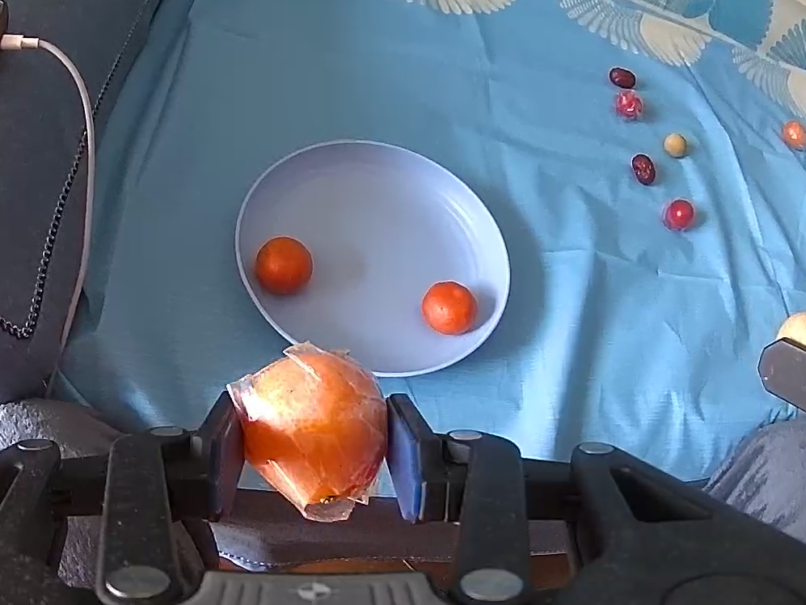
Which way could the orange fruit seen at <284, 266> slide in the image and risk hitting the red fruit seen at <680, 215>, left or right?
right

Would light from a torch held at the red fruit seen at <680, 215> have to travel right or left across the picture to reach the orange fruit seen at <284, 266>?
left

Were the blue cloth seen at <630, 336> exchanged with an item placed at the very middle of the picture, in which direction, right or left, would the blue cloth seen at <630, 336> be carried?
left

